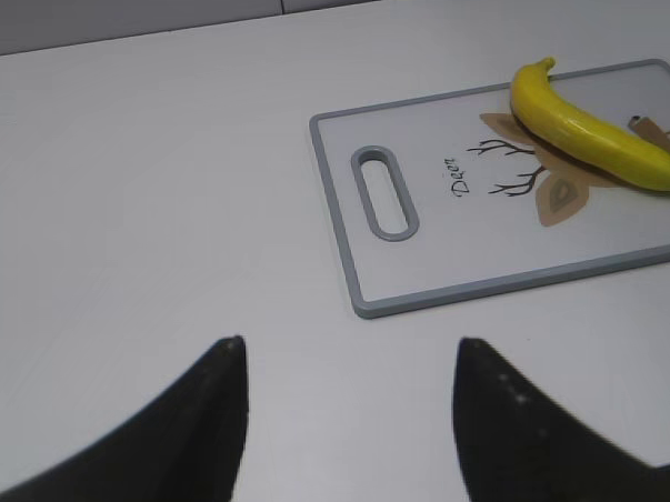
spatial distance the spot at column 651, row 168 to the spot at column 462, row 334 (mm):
201
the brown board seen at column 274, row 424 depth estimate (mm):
No brown board in this image
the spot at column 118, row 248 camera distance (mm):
440
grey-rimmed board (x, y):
column 365, row 305
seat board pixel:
Not in this picture
